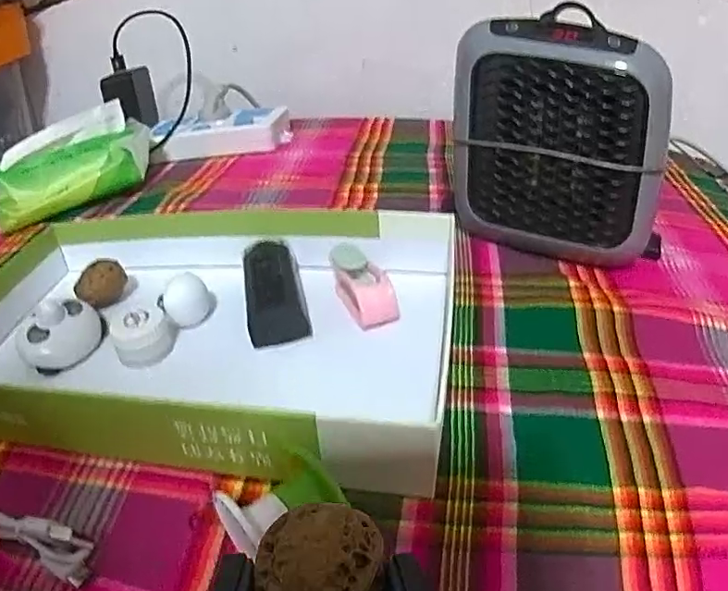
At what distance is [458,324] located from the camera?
268 millimetres

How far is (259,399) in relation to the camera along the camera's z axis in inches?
8.89

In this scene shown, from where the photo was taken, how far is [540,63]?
26.5cm

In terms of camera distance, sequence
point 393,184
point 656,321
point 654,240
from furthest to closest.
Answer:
point 393,184
point 654,240
point 656,321

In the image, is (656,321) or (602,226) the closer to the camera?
(656,321)

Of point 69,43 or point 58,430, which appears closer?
point 58,430

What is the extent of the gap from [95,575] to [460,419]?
0.479ft

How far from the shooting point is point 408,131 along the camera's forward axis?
1.784 ft

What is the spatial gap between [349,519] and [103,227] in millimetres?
271

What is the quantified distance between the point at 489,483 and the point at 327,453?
0.059 meters

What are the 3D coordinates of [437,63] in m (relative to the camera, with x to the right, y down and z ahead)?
(0.080, -0.252, 0.574)

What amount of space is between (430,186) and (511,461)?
10.25 inches

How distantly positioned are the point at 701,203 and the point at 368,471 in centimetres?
39.9

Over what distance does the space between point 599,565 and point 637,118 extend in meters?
0.211

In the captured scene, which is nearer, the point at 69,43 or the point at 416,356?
the point at 416,356

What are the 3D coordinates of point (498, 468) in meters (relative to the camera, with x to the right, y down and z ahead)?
(0.049, 0.060, 0.193)

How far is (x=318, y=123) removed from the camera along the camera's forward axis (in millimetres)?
580

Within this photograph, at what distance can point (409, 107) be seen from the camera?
60.6 cm

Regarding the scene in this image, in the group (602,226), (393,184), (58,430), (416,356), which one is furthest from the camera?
(393,184)

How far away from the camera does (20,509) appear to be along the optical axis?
7.07 inches

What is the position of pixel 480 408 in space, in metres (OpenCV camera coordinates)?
(0.047, 0.043, 0.219)

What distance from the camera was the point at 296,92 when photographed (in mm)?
620

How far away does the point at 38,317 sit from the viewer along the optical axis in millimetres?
249
